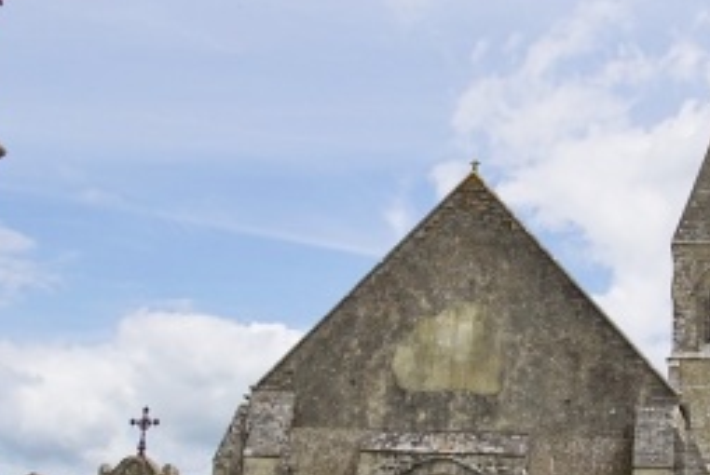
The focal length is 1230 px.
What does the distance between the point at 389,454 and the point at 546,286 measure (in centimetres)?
491

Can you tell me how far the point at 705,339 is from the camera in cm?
4185

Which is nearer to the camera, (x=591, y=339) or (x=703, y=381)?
(x=591, y=339)

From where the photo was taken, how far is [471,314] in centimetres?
2656

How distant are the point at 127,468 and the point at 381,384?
12.2 m

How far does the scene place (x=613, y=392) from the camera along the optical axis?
2523 cm

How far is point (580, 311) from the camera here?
26032 mm

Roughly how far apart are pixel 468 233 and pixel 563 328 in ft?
10.2

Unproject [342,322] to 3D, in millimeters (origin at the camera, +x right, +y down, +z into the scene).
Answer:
(-247, 1880, 27287)

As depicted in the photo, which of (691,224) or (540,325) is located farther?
(691,224)

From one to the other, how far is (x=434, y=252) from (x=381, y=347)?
7.94 feet

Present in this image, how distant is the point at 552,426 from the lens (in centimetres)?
2531

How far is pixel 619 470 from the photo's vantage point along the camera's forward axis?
80.8 feet

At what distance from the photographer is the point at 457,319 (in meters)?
26.6

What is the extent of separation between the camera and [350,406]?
26.5 meters

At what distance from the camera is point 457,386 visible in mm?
26141

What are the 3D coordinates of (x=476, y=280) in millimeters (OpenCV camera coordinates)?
(2655, 953, 26841)

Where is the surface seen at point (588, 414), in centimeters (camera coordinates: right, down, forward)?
(483, 370, 2517)

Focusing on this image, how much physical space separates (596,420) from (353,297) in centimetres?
604

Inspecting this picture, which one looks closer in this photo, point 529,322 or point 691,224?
point 529,322

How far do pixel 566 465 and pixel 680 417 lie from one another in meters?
2.74
